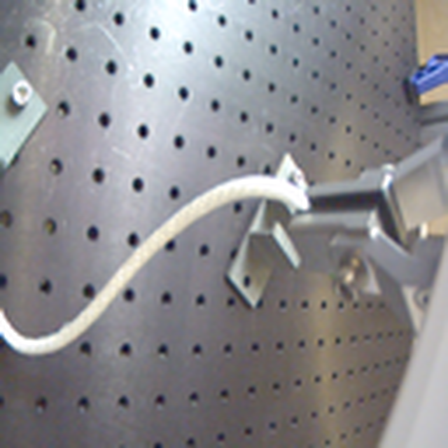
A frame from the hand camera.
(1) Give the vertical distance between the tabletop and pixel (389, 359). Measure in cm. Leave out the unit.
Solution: 0
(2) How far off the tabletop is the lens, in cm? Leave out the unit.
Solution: 20
